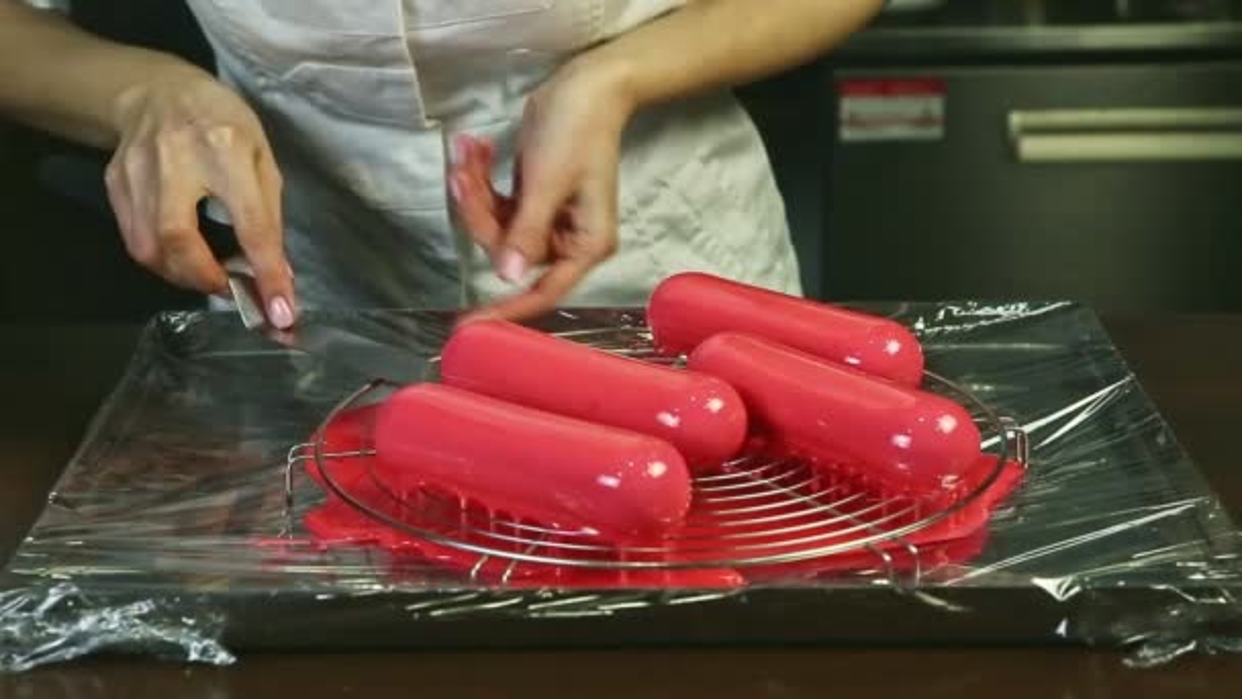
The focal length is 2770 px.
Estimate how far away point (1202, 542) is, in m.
1.176
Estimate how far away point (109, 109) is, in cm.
146.9
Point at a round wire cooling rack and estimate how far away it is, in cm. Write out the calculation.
Pixel: (720, 499)
Edge pixels: (291, 499), (1026, 462)
Apparent span = sqrt((1026 - 291)**2 + (499 - 462)**2) = 736 px
Physical span ~ 32.0 cm
Distance = focal length * physical span / apparent span = 2770 * 32.0 / 736 = 120.4 cm
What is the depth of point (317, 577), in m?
1.155
